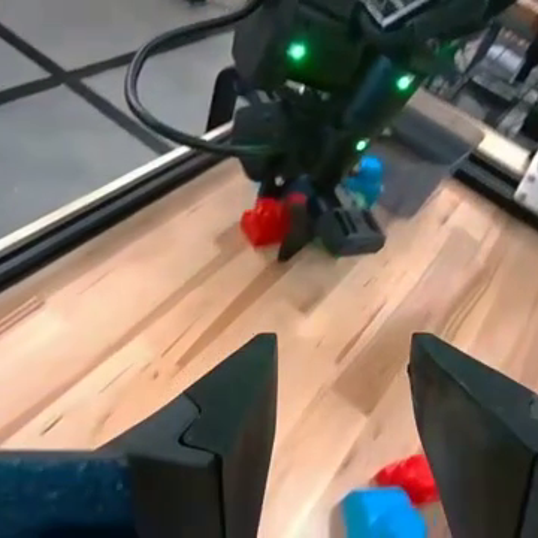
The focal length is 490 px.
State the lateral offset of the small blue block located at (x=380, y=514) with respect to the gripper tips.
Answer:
3.6cm to the right or so.
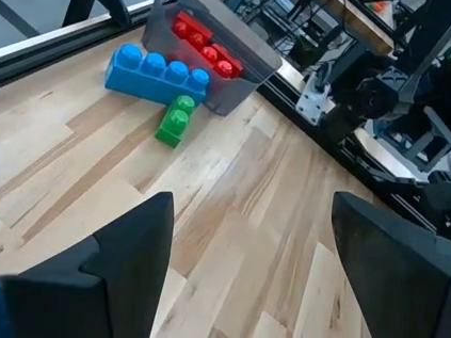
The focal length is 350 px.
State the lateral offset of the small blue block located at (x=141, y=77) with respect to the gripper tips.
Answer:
11.6cm to the left or so.
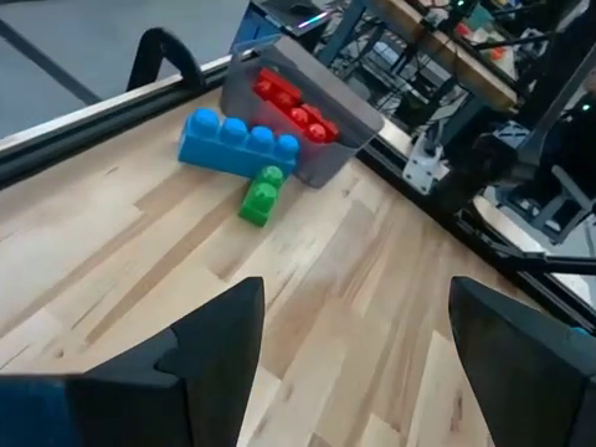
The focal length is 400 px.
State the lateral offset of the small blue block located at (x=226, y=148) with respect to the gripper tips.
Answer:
11.7cm to the left or so.
